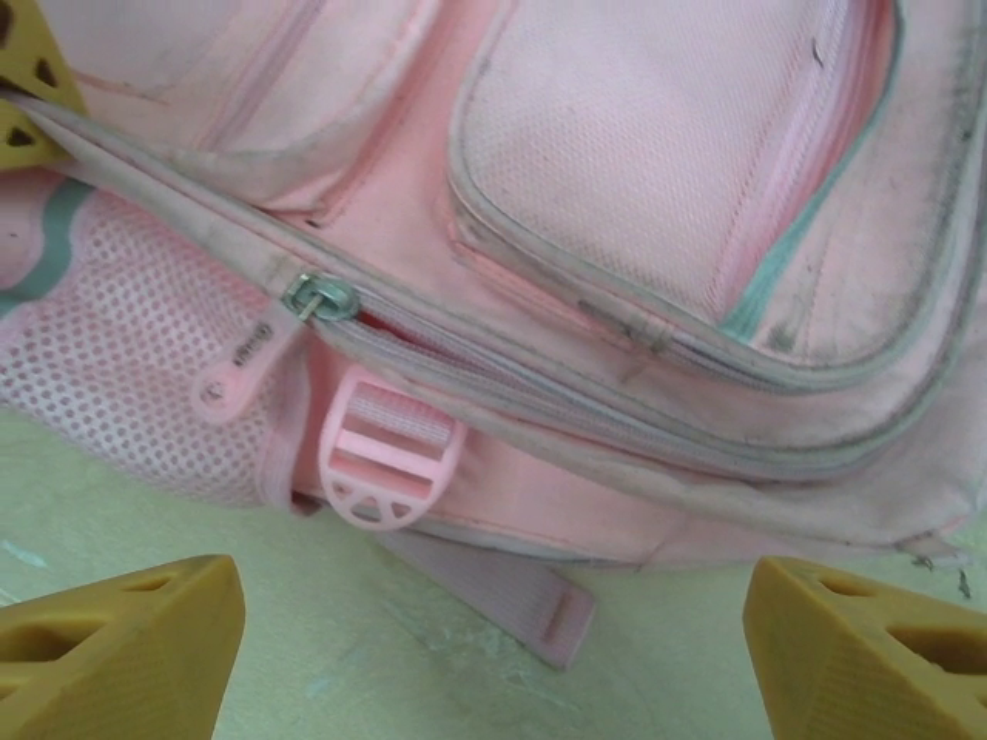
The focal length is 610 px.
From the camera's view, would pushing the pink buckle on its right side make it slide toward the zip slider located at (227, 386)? yes
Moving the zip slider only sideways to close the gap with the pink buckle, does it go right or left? right
